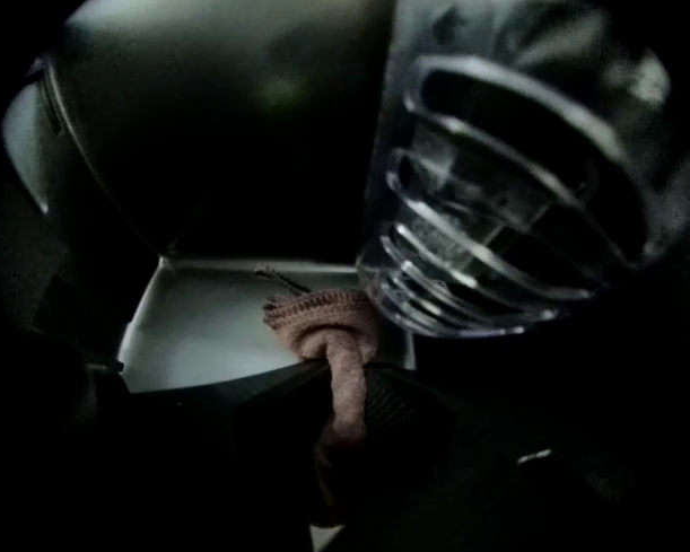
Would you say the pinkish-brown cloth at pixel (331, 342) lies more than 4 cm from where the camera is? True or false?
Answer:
True.
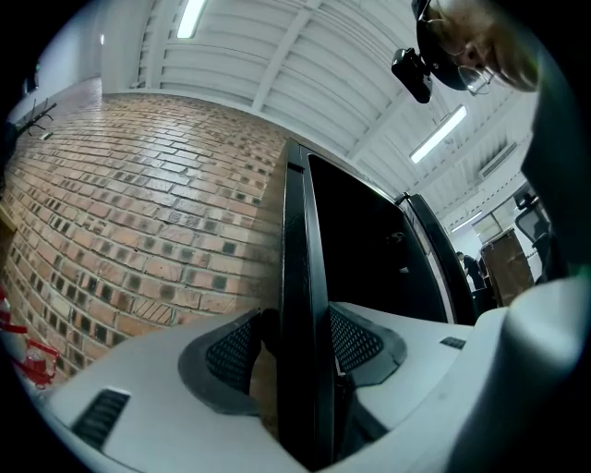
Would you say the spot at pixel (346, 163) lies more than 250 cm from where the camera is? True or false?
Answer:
False.
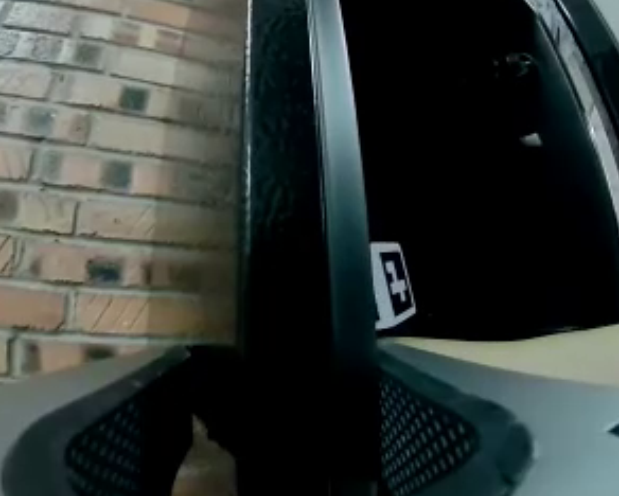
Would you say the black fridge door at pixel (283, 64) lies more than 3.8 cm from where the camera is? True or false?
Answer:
True.
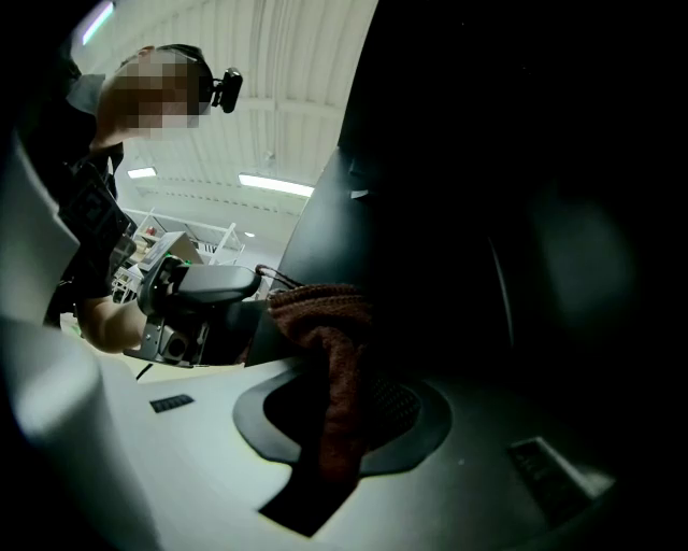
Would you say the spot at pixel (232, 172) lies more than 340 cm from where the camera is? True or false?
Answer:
False.
